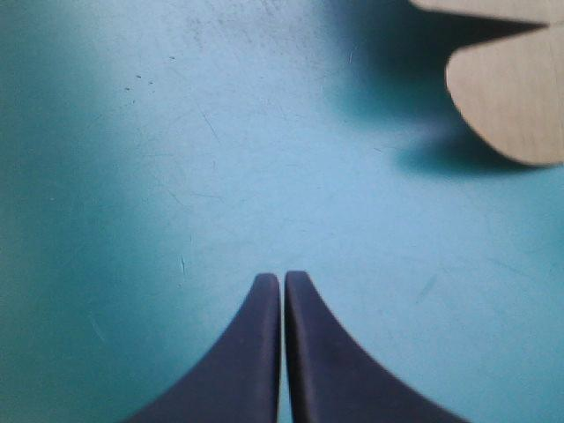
Operator: Find the depth of the point at column 315, row 106. (in centimeters) Answer in a sentence.
Robot: From where the picture was taken, the point at column 315, row 106 is about 31.3 cm away.
Operator: Quick one: depth of the point at column 159, row 198? (in centimeters) Answer in a sentence.
Robot: The point at column 159, row 198 has a depth from the camera of 27.0 cm.
Operator: Could you estimate how far the point at column 74, row 244 is from the camera? (in centimeters) Answer in a sentence.
Robot: Judging by eye, the point at column 74, row 244 is 25.3 cm from the camera.
Operator: Are the camera and the point at column 380, row 62 more than 70 cm apart?
Robot: nope
Operator: From the point at column 304, row 255, how far is the point at column 74, row 244? (in centimeters) Answer in a sentence.
Robot: distance from the point at column 304, row 255 to the point at column 74, row 244 is roughly 13.3 cm
Operator: How far into the scene is the point at column 304, row 255, counting from the camera? (in centimeters) Answer in a sentence.
Robot: The depth of the point at column 304, row 255 is 25.9 cm.
Operator: Is the point at column 213, row 211 in excess of 18 cm from the lens?
Robot: yep
Operator: Give me the direct distance from the point at column 159, row 198 to the point at column 315, row 106. (in centimeters) Answer in a sentence.
Robot: In the real scene, the point at column 159, row 198 and the point at column 315, row 106 are separated by 12.7 cm, point to point.
